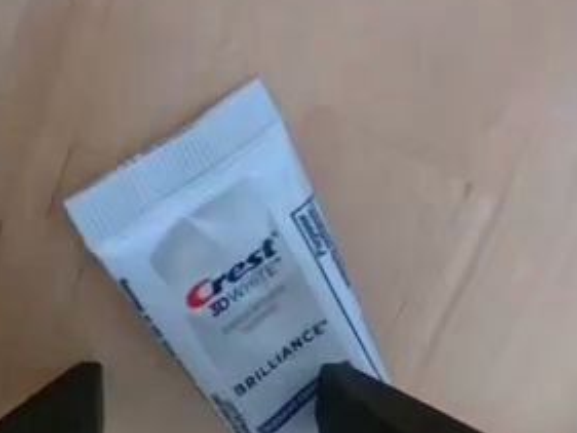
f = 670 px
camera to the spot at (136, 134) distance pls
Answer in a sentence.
The spot at (136, 134) has a depth from the camera of 9.8 cm.
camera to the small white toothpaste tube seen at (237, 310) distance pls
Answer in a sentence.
The small white toothpaste tube seen at (237, 310) has a depth from the camera of 10.3 cm.
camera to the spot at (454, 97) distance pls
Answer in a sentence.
The spot at (454, 97) has a depth from the camera of 12.6 cm.
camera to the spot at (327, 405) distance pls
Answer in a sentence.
The spot at (327, 405) has a depth from the camera of 10.2 cm.
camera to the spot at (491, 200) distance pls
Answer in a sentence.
The spot at (491, 200) has a depth from the camera of 13.6 cm.
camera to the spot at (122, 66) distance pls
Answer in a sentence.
The spot at (122, 66) has a depth from the camera of 9.5 cm.
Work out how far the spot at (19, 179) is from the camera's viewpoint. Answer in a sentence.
Seen from the camera, the spot at (19, 179) lies at a depth of 9.0 cm.
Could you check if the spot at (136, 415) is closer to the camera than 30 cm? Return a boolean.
true
